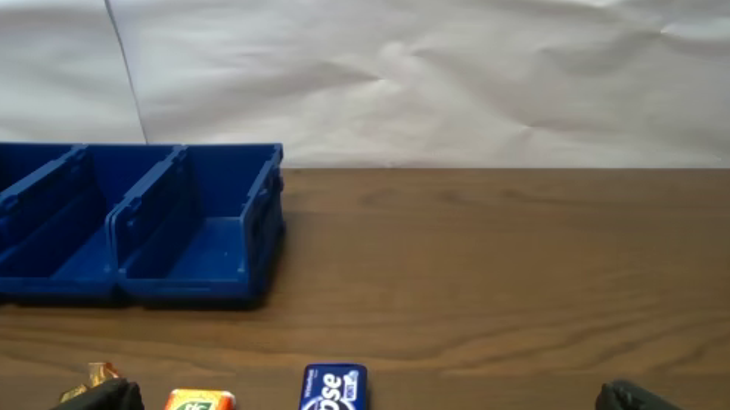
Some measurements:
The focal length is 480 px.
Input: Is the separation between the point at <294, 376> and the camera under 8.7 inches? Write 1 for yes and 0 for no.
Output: 0
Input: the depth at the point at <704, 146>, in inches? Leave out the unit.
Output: 23.6
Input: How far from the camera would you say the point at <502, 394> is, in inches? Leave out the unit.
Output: 11.8
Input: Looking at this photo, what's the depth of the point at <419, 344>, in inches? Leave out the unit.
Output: 13.5
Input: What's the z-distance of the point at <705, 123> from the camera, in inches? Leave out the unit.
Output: 23.1
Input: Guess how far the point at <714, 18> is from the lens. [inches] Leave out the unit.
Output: 20.8
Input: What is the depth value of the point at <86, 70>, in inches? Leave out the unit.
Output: 22.5
